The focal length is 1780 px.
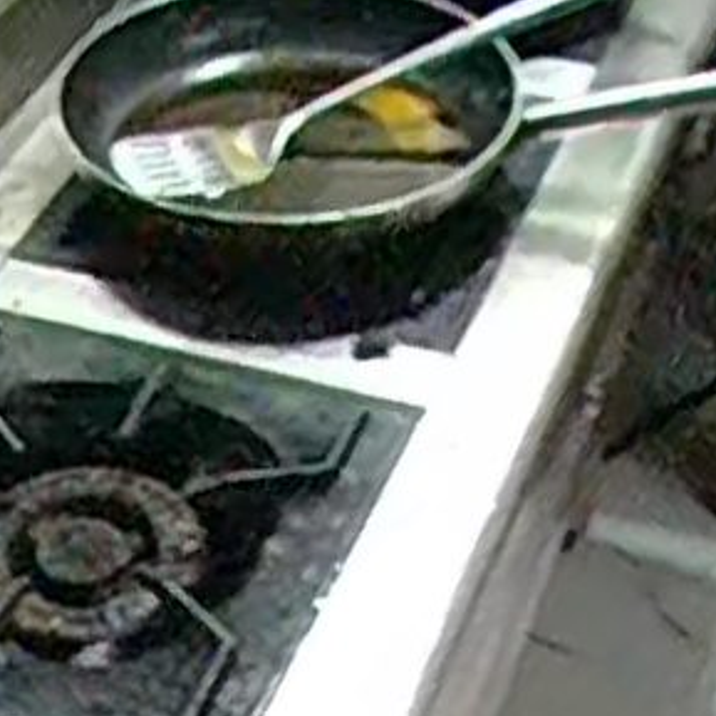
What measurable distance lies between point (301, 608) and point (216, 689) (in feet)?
0.207

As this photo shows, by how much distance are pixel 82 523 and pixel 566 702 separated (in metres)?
0.950

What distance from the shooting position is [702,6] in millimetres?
1441

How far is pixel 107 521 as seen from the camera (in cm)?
98.8

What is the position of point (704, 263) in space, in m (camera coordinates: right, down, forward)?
(0.352, -0.095, 1.885)

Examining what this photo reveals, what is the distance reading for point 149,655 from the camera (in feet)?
2.902

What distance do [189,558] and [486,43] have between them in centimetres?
44.2

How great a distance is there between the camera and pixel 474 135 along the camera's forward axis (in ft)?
4.021

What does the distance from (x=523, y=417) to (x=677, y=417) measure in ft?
3.222

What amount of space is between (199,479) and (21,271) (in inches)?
8.31

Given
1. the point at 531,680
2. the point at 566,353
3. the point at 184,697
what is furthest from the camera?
the point at 531,680

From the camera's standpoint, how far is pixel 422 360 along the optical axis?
1080mm

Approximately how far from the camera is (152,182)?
1.207 metres

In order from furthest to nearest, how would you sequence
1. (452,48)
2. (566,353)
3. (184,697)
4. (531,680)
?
(531,680) > (452,48) > (566,353) > (184,697)

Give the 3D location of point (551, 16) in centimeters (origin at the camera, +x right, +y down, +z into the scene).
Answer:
(12.7, -22.6, 122.3)

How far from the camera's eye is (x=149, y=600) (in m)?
0.923

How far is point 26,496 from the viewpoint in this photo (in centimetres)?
100.0

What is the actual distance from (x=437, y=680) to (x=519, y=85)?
0.442m

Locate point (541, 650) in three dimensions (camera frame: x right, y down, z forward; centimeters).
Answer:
(18.6, 29.9, 184.0)

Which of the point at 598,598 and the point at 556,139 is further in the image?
the point at 598,598

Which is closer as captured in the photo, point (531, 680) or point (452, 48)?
point (452, 48)

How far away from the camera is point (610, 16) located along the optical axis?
125.5 centimetres

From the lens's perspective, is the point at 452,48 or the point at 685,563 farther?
the point at 685,563
